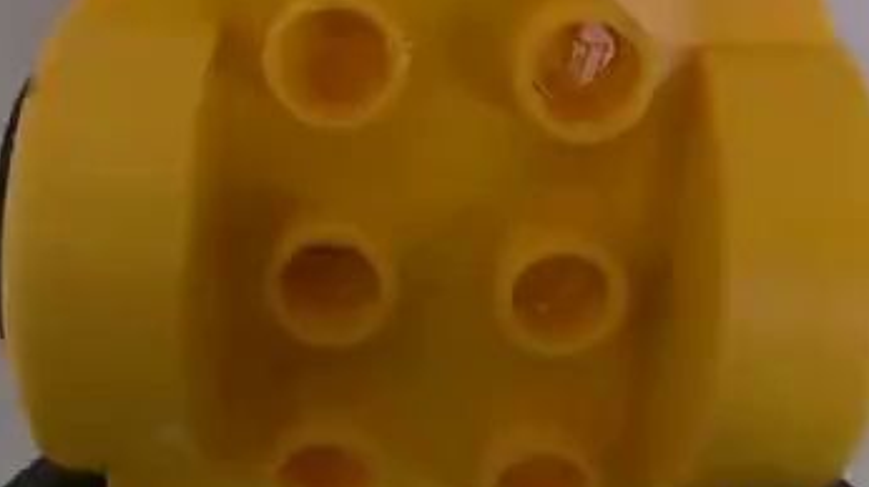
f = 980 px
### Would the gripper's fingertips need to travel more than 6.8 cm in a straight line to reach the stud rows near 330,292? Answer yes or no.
no

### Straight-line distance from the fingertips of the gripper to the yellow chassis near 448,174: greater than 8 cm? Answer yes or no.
no

